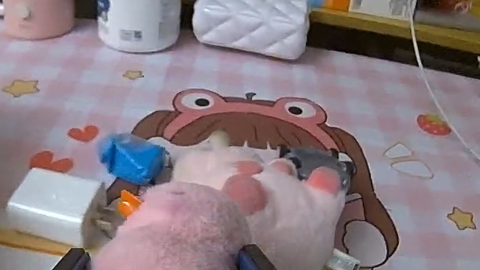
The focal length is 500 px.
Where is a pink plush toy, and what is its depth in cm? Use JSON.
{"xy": [172, 264], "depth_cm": 12.6}
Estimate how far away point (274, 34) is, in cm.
50.1
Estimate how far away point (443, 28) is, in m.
0.560
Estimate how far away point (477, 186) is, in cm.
36.5
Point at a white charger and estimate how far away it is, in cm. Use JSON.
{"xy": [53, 202], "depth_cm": 29.4}
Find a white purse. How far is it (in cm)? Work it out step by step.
Pixel: (250, 20)
Edge pixels: (194, 4), (308, 27)
Span in the image = sqrt((308 - 194)^2 + (27 - 4)^2) = 116 px
Physical span ≈ 12.2 cm
Distance = focal length * physical span / span in the image = 500 * 12.2 / 116 = 52.6 cm
